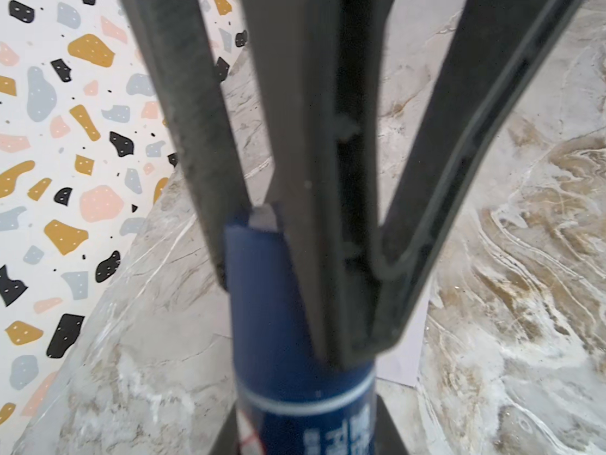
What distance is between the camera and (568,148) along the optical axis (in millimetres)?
313

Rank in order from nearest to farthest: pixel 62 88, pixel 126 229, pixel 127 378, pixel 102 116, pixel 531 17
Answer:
pixel 531 17 → pixel 127 378 → pixel 62 88 → pixel 102 116 → pixel 126 229

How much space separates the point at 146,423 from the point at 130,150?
0.377m

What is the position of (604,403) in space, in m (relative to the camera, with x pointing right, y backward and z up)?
(0.188, -0.226, -0.102)

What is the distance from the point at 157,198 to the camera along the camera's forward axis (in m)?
0.627

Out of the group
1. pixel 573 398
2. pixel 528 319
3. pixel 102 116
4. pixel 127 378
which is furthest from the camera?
pixel 102 116

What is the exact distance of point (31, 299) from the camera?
0.489 m

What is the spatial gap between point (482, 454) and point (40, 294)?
20.99 inches

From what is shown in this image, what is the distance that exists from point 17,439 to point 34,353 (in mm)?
99

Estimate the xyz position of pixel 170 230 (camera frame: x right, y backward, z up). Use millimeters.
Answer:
(-192, -535, -3)

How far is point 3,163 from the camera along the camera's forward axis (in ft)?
1.497

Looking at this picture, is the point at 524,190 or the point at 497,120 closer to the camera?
the point at 497,120

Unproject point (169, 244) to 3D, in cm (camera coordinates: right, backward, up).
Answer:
(-18.8, -52.0, -2.1)

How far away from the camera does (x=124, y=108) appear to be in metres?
0.572

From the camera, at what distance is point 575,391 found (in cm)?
23.5

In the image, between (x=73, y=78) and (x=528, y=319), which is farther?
(x=73, y=78)

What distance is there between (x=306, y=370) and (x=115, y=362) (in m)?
0.475

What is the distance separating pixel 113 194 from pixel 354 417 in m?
0.596

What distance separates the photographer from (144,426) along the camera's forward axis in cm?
38.4

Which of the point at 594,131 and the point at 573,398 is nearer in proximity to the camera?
the point at 573,398

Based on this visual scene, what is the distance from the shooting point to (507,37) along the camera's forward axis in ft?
0.164

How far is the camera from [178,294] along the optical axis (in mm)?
459

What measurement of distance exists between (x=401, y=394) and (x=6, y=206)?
19.57 inches
